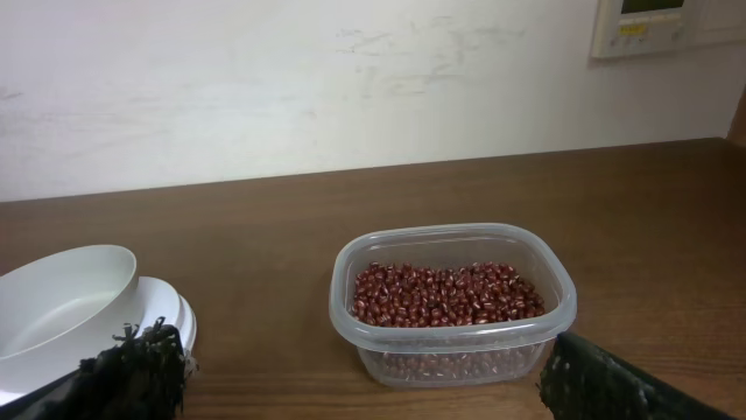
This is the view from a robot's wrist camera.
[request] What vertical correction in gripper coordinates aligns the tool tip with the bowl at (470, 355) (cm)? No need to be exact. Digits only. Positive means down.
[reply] 11
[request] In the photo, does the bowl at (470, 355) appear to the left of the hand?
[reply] Nope.
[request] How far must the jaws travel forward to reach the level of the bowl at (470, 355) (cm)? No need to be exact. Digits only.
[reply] 11
